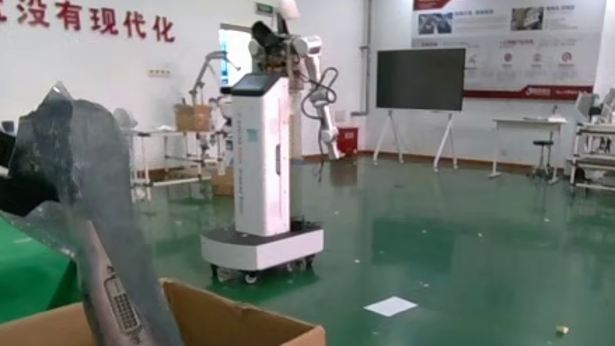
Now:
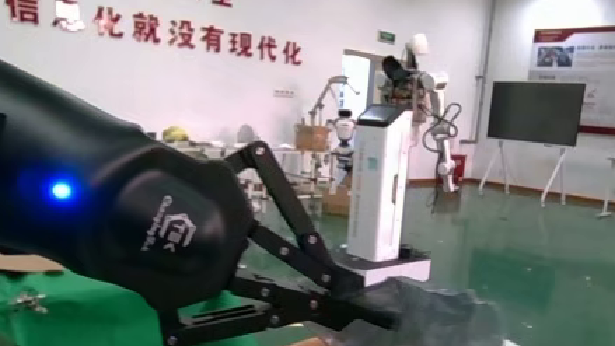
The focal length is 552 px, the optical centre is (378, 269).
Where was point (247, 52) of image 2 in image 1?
[112, 29]
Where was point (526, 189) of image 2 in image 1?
[419, 157]
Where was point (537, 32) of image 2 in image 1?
[416, 0]
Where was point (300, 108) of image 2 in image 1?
[179, 88]
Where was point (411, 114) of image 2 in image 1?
[287, 81]
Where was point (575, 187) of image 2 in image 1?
[465, 150]
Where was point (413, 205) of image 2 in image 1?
[308, 179]
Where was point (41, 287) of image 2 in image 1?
out of view
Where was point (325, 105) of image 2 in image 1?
[206, 83]
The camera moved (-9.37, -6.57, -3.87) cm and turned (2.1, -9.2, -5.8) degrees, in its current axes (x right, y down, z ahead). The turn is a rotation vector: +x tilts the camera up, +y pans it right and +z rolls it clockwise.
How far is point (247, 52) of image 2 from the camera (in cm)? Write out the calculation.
In image 1: (112, 29)
Lens distortion: small
With the camera's turn undone = (112, 29) rotated by (-2.1, 9.2, 5.8) degrees = (239, 46)
Shift in x = 239 - 247 = -8 px, too small to triangulate
Depth by eye ≈ 615.8 cm
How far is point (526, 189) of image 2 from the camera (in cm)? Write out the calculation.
In image 1: (419, 157)
Lens distortion: small
With the camera's turn undone = (419, 157) rotated by (-2.1, 9.2, 5.8) degrees = (520, 185)
Shift in x = 520 - 526 = -6 px, too small to triangulate
Depth by eye ≈ 730.0 cm
